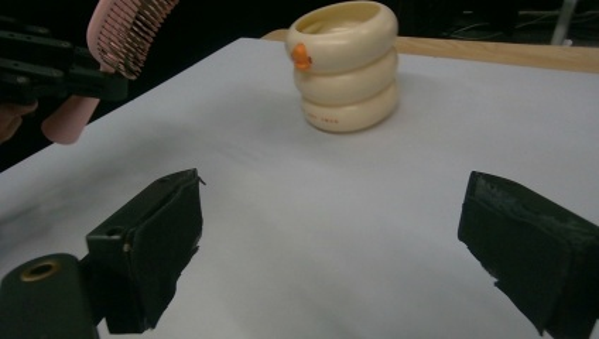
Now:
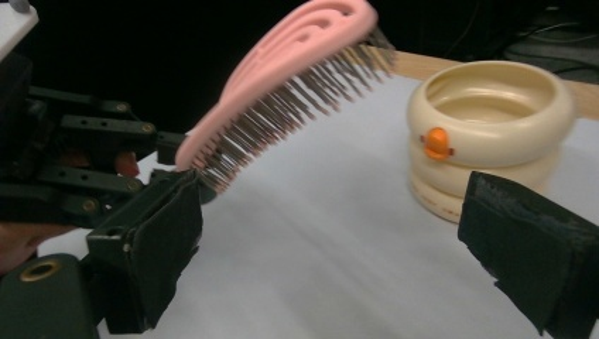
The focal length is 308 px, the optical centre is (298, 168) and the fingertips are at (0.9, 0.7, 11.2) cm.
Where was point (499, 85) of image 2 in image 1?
[355, 21]
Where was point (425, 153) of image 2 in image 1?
[296, 67]
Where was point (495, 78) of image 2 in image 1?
[352, 18]
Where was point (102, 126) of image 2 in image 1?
[27, 39]
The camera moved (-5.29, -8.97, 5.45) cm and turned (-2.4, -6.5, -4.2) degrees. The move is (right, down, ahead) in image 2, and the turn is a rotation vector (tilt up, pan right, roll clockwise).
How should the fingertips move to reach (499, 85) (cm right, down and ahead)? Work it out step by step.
Same point in image 1: (355, 21)
Lens distortion: small
Corrected for the turn = (355, 21) rotated by (2.4, 6.5, 4.2) degrees = (406, 6)
Disparity in x = 406 - 499 = -93 px
Pixels from centre = 406 - 298 = 108 px
Depth = (focal length * move right - pixels from centre * move ahead) / disparity = (308 * (-5.29) - 108 * 5.45) / (-93) = (-1629.32 - 588.6) / (-93) = -2217.92 / (-93) = 23.8 cm
Right of the camera ~ 15.6 cm
Down from the camera ~ -6.6 cm
Offset = (right, down, depth) - fingertips = (15.6, -6.6, 23.8) - (0.9, 0.7, 11.2) = (14.7, -7.3, 12.6) cm
Between the fingers? no
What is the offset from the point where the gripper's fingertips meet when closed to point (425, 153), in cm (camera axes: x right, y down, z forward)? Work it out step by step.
Same point in image 1: (296, 67)
Lens distortion: small
Corrected for the turn = (296, 67) rotated by (2.4, 6.5, 4.2) degrees = (339, 53)
Disparity in y = 53 - 153 = -100 px
Pixels from centre = 53 - 168 = -115 px
Depth = (focal length * move down - pixels from centre * move ahead) / disparity = (308 * (-8.97) - (-115) * 5.45) / (-100) = (-2762.76 - (-626.75)) / (-100) = -2136.01 / (-100) = 21.4 cm
Right of the camera = (x - centre x) * depth / focal length = (425 - 298) * 21.4 / 308 = 8.8 cm
Down from the camera = (y - centre y) * depth / focal length = (153 - 168) * 21.4 / 308 = -1.0 cm
Offset = (right, down, depth) - fingertips = (8.8, -1.0, 21.4) - (0.9, 0.7, 11.2) = (7.9, -1.7, 10.2) cm
Between the fingers? no
